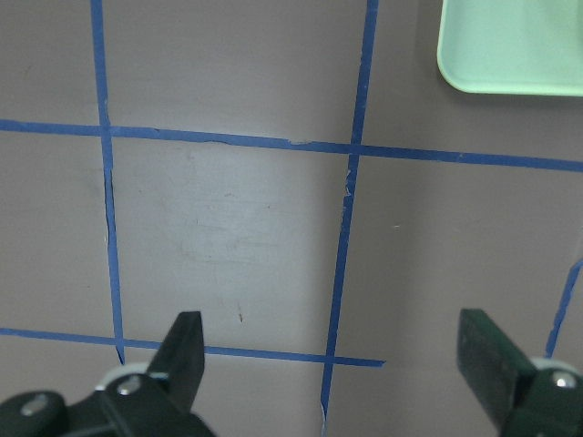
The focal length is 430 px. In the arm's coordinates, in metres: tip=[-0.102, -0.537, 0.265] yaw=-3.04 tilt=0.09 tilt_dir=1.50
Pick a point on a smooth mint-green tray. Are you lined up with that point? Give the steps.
Smooth mint-green tray: at (501, 45)
Spot straight below the gripper: (321, 177)
Gap right in the image: about 0.158 m
Gap up in the image: about 0.117 m
Image right, in the arm's axes = (cos(yaw), sin(yaw)) = (cos(-3.04), sin(-3.04)) = (-0.995, -0.101)
Image up, in the arm's axes = (-sin(yaw), cos(yaw)) = (0.101, -0.995)
Move = gap right * image right + gap up * image up = 0.158 * (-0.995, -0.101) + 0.117 * (0.101, -0.995) = (-0.145, -0.132) m
Target = tip + move = (-0.102, -0.537) + (-0.145, -0.132) = (-0.247, -0.669) m
Distance to move = sqrt((-0.145)^2 + (-0.132)^2) = 0.196 m
Lined up (within 0.02 m)? 0.196 >= 0.02, so no
